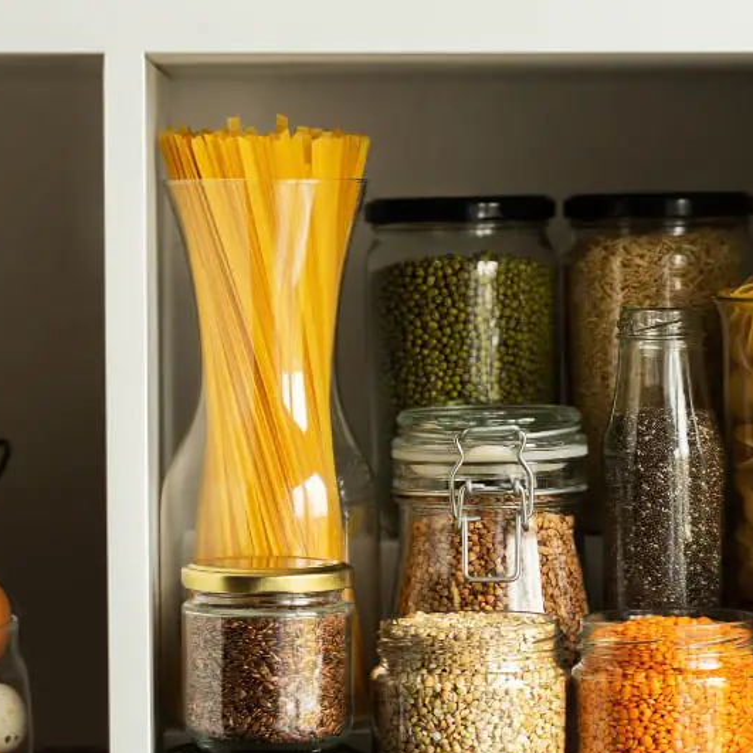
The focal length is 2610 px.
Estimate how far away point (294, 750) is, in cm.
112.1
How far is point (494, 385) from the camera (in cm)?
121.0
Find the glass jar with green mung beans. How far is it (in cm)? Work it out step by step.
Pixel: (461, 305)
Endpoints: (393, 521), (481, 197)
Apparent size = sqrt((481 - 393)**2 + (521 - 197)**2) = 336 px
Actual size ~ 15.6 cm
Depth = focal length * actual size / apparent size = 2610 * 15.6 / 336 = 121.2 cm
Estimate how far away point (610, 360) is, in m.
1.220
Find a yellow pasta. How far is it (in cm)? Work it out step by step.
Pixel: (267, 329)
Endpoints: (280, 116), (360, 674)
Apparent size = sqrt((360 - 280)**2 + (674 - 116)**2) = 564 px
Actual size ~ 25.2 cm
Depth = focal length * actual size / apparent size = 2610 * 25.2 / 564 = 116.6 cm
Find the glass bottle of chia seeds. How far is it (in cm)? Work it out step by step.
Pixel: (664, 467)
Endpoints: (661, 308), (661, 606)
Apparent size = 606 - 308 = 298 px
Actual size ~ 13.4 cm
Depth = focal length * actual size / apparent size = 2610 * 13.4 / 298 = 117.4 cm
